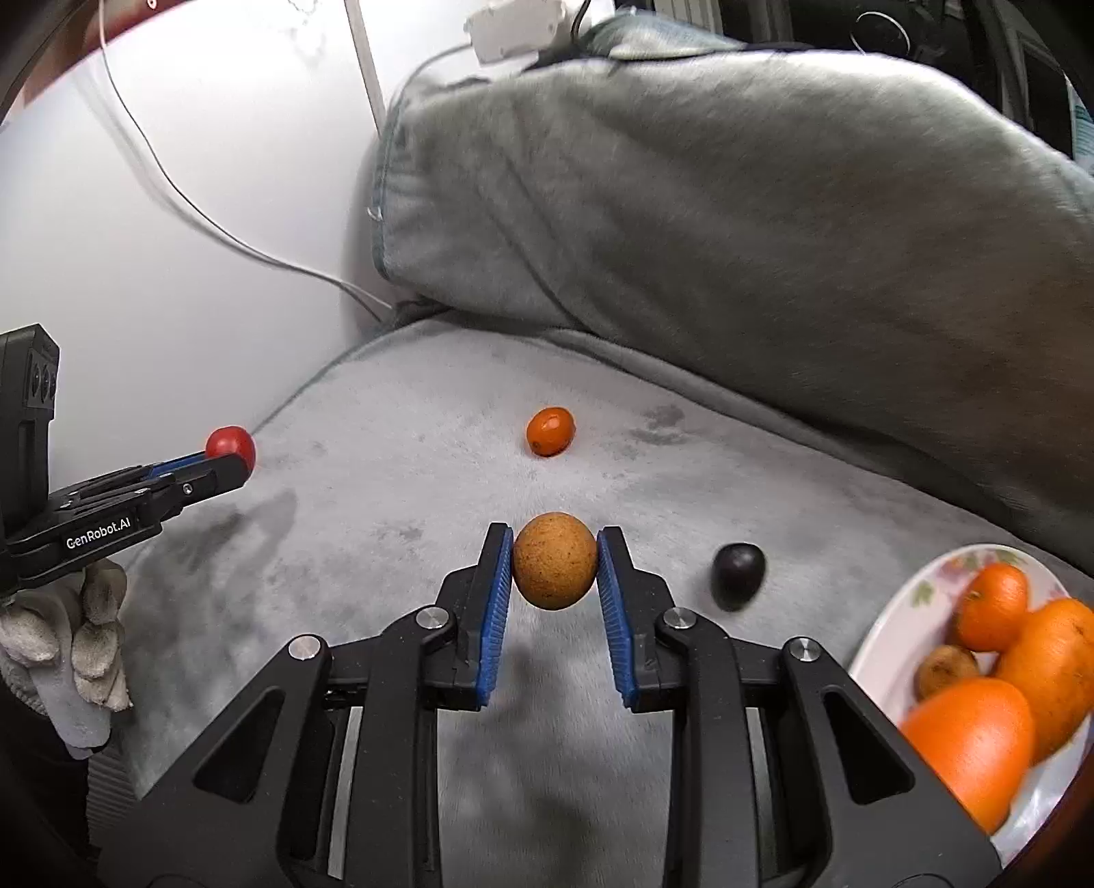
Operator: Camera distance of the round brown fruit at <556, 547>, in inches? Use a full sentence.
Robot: The z-distance from the camera to the round brown fruit at <556, 547> is 4.2 inches.
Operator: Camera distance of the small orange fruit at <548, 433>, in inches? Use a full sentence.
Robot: The z-distance from the camera to the small orange fruit at <548, 433> is 8.9 inches.
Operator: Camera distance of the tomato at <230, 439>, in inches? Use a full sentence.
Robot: The z-distance from the camera to the tomato at <230, 439> is 7.0 inches.
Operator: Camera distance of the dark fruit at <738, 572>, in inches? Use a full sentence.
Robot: The z-distance from the camera to the dark fruit at <738, 572> is 5.6 inches.
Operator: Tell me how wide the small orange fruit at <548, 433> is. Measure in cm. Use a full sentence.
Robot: The estimated width of the small orange fruit at <548, 433> is 2.7 centimetres.
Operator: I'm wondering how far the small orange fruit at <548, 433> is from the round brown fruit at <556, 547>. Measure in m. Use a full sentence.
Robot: The distance from the round brown fruit at <556, 547> to the small orange fruit at <548, 433> is 0.121 metres.
